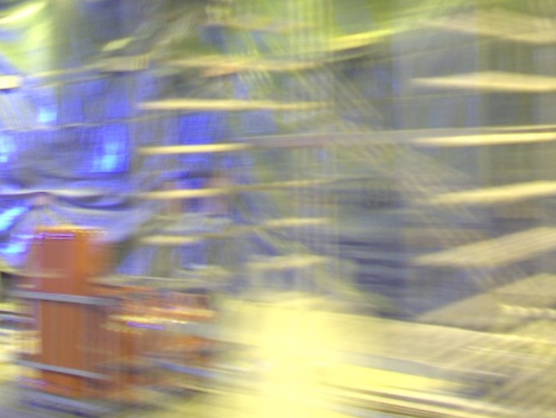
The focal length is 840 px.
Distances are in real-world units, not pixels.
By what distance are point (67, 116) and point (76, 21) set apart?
1.13m

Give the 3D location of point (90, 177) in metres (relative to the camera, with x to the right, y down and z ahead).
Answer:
(-2.25, -0.37, 9.93)

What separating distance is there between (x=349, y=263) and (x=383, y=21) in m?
2.13

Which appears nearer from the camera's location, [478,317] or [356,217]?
[478,317]

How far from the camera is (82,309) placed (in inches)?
377

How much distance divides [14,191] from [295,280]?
4.62m

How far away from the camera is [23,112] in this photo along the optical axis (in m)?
10.7

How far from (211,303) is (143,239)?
1628 mm

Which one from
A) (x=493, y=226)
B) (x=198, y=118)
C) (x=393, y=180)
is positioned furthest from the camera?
(x=198, y=118)

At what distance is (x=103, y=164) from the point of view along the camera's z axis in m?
9.85

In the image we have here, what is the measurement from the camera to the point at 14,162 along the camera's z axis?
1069 centimetres

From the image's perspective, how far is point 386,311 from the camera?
7.39m

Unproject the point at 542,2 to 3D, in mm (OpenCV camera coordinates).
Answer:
(2063, -1570, 6614)

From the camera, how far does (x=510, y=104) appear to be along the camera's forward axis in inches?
266

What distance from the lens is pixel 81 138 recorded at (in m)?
9.99

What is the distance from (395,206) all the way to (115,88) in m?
3.91

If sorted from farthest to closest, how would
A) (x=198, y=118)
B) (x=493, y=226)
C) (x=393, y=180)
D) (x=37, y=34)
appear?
(x=37, y=34)
(x=198, y=118)
(x=393, y=180)
(x=493, y=226)

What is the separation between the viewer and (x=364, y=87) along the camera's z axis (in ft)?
25.1

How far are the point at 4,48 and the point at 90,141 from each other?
2.11m

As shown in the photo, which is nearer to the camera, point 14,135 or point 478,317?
point 478,317

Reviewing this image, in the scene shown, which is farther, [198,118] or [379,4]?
[198,118]

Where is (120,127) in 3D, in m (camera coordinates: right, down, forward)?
(-1.83, -0.91, 9.59)

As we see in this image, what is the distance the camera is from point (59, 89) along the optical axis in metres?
10.2
